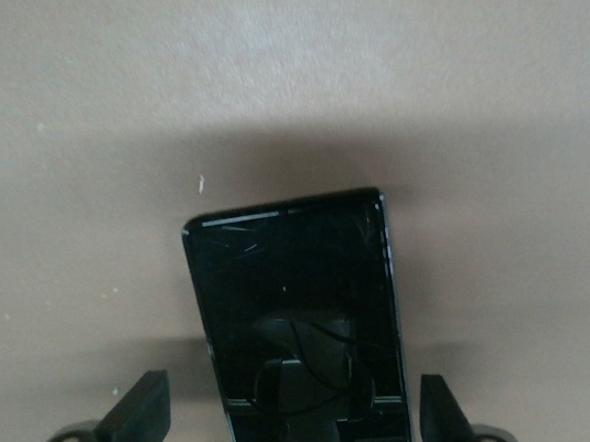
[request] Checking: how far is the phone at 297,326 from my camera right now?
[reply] 14.3 cm.
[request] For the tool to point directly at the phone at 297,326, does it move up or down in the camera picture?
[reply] Up.
